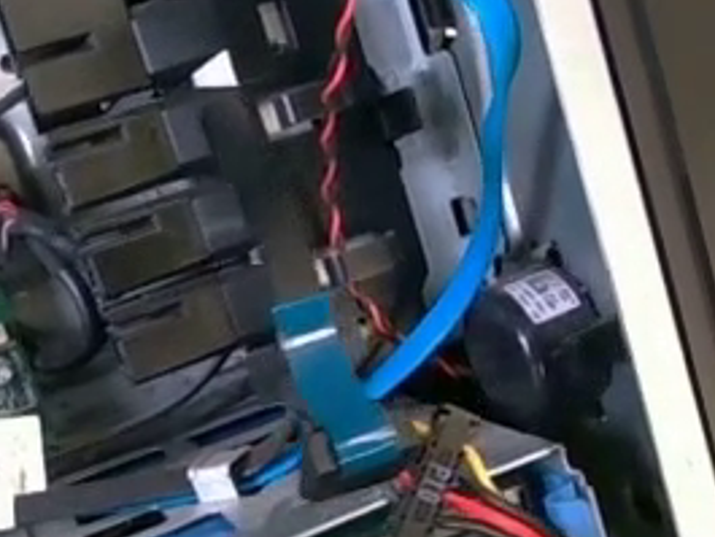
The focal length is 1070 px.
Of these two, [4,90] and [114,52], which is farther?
[4,90]

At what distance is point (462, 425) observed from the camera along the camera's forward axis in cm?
15.7

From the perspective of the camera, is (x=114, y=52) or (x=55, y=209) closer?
(x=114, y=52)

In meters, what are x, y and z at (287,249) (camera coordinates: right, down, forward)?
(-0.016, -0.004, 0.241)

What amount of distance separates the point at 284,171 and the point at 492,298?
2.13 inches

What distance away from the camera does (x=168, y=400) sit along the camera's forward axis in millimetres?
310

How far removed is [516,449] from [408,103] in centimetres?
7.8

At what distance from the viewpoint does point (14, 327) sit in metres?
0.303

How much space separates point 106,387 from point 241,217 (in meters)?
0.098

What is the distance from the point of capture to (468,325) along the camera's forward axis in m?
0.238

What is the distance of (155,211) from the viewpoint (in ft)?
0.785

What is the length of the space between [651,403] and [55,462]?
0.142m

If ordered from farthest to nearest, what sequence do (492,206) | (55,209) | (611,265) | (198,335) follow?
1. (55,209)
2. (198,335)
3. (492,206)
4. (611,265)

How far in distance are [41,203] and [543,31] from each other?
0.555 ft

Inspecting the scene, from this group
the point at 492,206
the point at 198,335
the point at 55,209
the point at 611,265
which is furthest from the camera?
the point at 55,209

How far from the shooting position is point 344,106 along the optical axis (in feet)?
0.781

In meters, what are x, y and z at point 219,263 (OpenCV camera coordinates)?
(-0.032, -0.001, 0.246)

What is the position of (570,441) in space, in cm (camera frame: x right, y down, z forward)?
(4.4, 3.6, 21.8)

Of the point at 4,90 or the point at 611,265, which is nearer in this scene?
the point at 611,265

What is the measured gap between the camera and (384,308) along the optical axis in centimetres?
24.7

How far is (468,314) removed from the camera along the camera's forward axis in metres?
0.235

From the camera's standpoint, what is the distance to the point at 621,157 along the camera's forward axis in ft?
0.629

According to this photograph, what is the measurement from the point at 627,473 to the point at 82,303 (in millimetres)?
159
